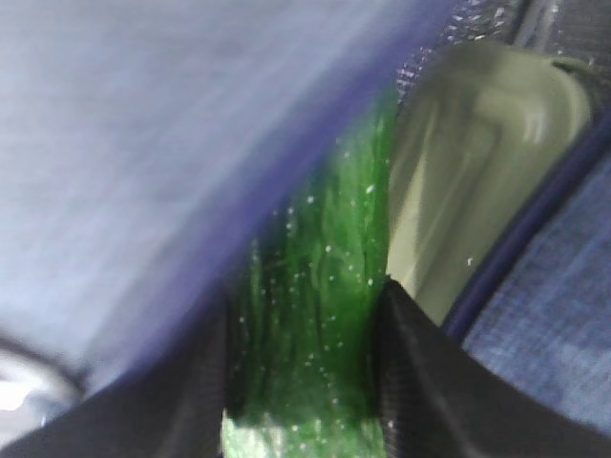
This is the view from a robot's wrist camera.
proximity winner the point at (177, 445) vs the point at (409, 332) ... point at (177, 445)
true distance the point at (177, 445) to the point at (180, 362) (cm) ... 1.8
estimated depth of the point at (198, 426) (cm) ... 7.8
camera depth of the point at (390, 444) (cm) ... 10.2
